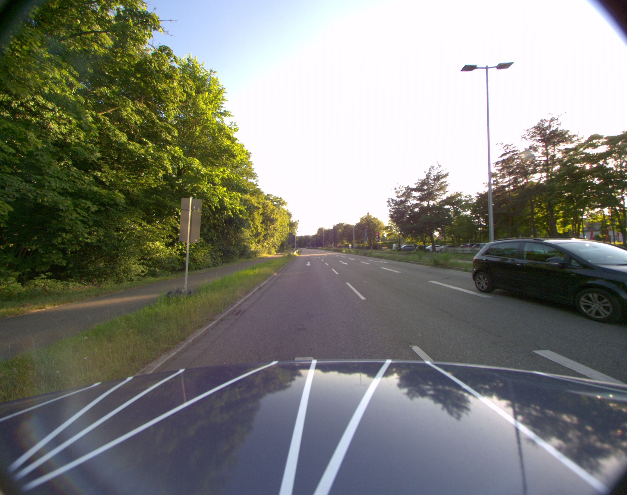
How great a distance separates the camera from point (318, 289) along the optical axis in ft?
28.3

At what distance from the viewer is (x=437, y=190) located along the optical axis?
36655 millimetres

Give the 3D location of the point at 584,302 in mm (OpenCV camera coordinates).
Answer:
(5144, 1007, 4197)

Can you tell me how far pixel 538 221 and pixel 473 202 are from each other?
1301cm

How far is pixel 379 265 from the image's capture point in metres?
17.5

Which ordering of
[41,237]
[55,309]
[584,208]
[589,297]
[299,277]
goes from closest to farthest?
[589,297] → [55,309] → [41,237] → [299,277] → [584,208]

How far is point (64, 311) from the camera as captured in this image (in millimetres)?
5594

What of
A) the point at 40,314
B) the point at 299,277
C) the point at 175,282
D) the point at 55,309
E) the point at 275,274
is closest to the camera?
the point at 40,314

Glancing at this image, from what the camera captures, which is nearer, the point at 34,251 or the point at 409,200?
the point at 34,251

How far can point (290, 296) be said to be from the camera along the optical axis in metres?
7.59

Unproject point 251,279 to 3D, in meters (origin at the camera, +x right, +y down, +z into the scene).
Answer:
(-2.88, 1.34, 10.09)

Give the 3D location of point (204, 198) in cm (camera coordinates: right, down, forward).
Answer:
(-577, -272, 1153)

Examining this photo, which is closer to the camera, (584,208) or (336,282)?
(336,282)

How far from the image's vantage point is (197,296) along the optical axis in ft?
23.3

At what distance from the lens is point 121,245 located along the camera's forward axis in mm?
8967

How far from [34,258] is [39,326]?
4470 millimetres

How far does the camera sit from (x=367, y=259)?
24624 mm

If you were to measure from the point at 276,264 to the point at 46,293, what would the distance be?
500 inches

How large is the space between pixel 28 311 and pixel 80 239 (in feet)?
10.3

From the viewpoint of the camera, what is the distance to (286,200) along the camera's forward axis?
64286 mm

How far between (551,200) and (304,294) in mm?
43107

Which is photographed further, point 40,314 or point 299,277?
point 299,277

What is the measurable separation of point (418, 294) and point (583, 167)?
3998cm
